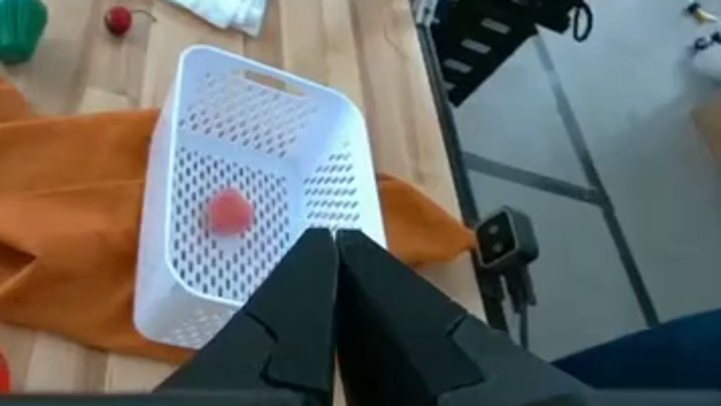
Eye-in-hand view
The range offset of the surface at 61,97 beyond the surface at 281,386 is 40.7 centimetres.
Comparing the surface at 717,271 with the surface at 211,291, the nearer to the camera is the surface at 211,291.
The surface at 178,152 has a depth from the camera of 48.9 centimetres.
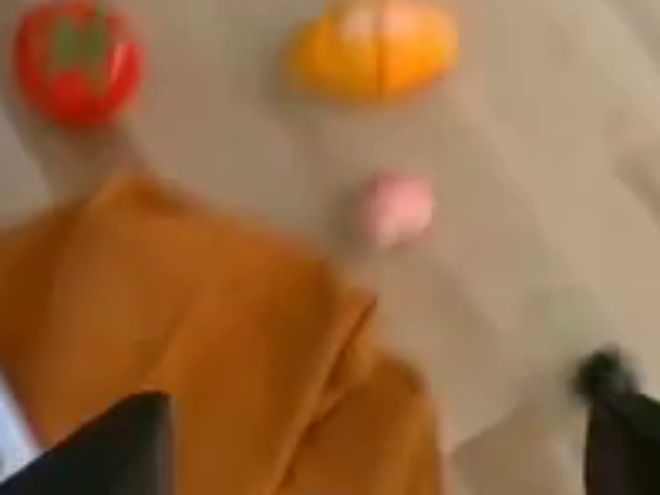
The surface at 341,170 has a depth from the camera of 47.8 centimetres.
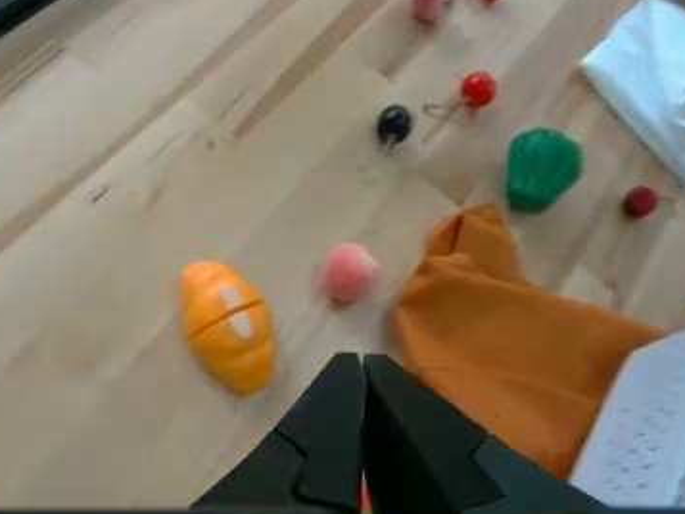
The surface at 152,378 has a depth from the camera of 31.3 centimetres.
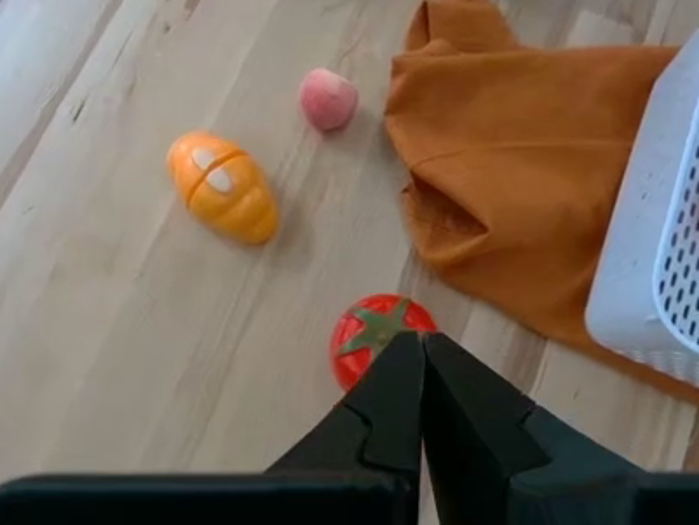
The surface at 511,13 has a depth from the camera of 34.9 centimetres.
